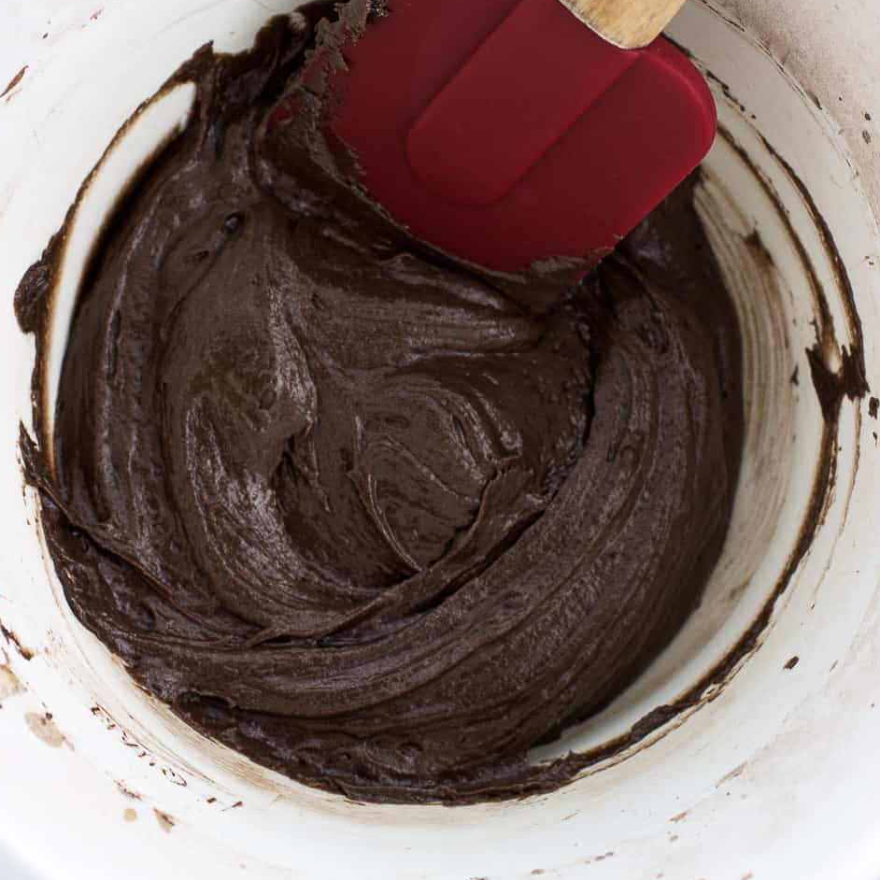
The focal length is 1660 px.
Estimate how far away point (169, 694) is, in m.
0.358
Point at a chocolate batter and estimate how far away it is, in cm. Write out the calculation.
Pixel: (375, 458)
Opposite edges: (54, 242), (645, 661)
Size in the image = √((645 − 54)² + (661 − 242)²) = 724 px
Physical size ≈ 16.4 cm
Distance = focal length × physical size / size in the image = 1660 × 16.4 / 724 = 37.6 cm
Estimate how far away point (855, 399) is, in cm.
34.0
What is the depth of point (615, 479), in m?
0.376
